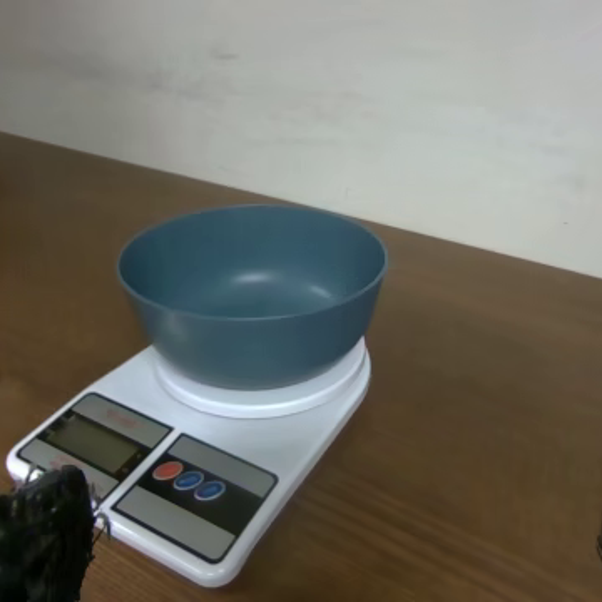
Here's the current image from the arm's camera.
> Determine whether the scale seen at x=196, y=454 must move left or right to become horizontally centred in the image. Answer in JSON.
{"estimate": "right"}
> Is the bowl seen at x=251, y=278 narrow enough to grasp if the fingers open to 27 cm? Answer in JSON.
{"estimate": true}
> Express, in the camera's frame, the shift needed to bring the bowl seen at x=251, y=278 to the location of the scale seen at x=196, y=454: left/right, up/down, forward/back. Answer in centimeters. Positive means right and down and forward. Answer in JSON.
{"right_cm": -0.8, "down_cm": 10.3, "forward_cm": -12.0}
